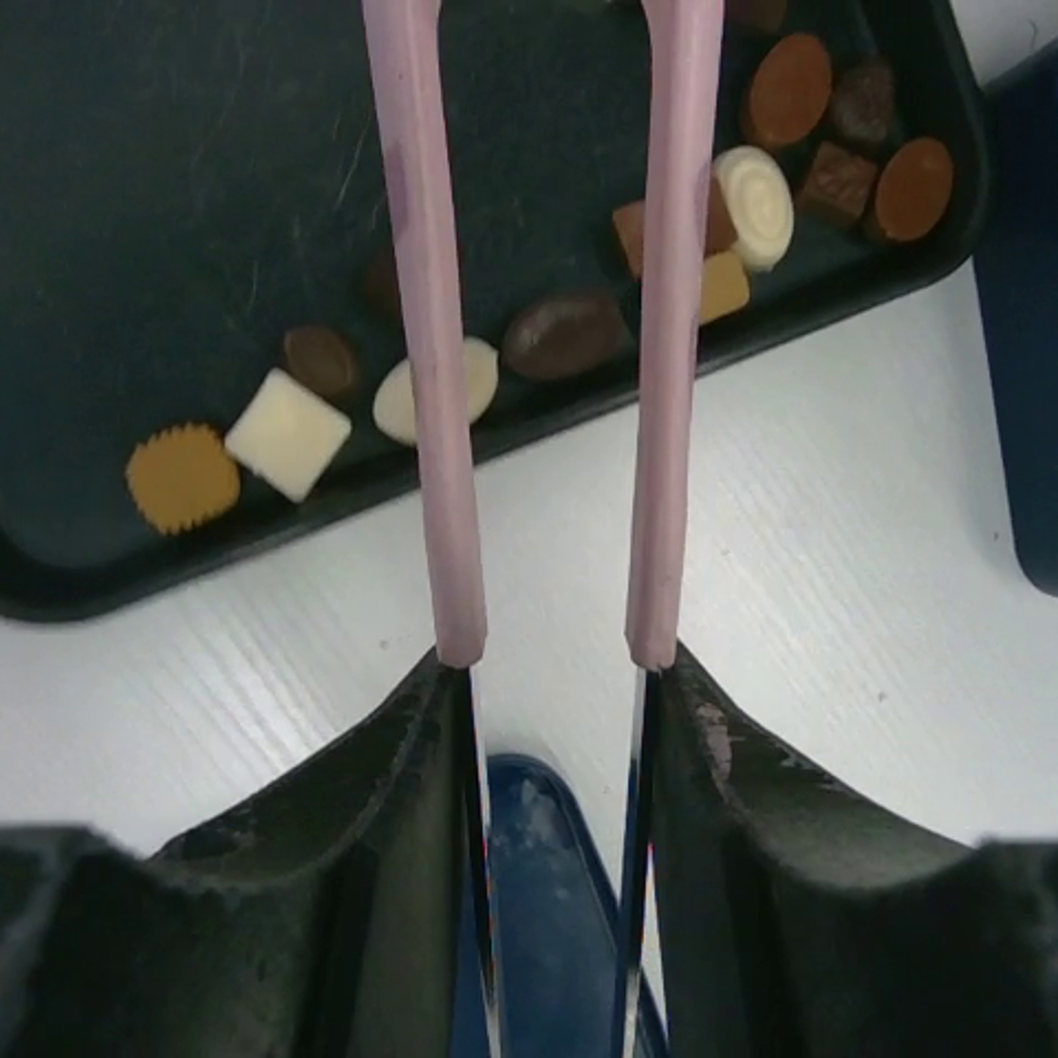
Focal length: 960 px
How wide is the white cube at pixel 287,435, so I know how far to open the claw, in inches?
1.1 in

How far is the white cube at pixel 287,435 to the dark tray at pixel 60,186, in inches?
3.8 in

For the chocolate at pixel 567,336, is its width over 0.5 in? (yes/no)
yes

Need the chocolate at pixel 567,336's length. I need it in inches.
1.6 in

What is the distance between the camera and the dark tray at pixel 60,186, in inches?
10.9 in

